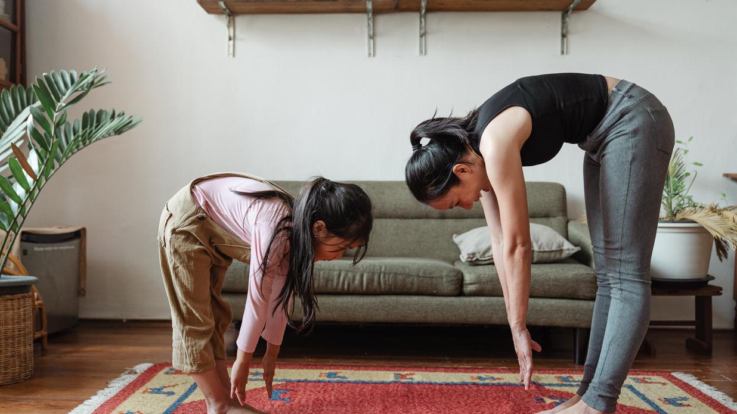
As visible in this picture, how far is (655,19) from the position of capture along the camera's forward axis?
9.62ft

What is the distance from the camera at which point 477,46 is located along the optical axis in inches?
118

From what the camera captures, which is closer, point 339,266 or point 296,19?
point 339,266

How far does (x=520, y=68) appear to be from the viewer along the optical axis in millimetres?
2984

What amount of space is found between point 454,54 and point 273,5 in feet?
3.20

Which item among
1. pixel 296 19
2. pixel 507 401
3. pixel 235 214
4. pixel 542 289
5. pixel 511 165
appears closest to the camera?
pixel 511 165

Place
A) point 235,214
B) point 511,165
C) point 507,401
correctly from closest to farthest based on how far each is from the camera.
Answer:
point 511,165 → point 235,214 → point 507,401

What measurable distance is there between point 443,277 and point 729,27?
6.93 feet

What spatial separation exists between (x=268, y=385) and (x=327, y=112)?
73.3 inches

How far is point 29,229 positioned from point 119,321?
2.30ft

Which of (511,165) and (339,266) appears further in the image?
(339,266)

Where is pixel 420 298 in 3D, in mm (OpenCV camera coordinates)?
(204, 360, 2218)

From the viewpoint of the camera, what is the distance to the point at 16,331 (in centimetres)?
193

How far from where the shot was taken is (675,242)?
7.70 ft

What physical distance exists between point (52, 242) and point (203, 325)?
1541mm

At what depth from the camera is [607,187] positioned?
1300 mm

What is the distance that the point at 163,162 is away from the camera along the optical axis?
10.0ft

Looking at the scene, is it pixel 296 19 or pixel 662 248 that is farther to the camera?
pixel 296 19

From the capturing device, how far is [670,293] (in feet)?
7.68

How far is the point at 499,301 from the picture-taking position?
7.18 ft

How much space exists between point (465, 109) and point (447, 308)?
1.24 m

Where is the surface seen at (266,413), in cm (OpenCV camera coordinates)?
(-28, 58, 157)

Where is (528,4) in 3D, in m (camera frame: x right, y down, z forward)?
(0.81, -1.03, 2.85)
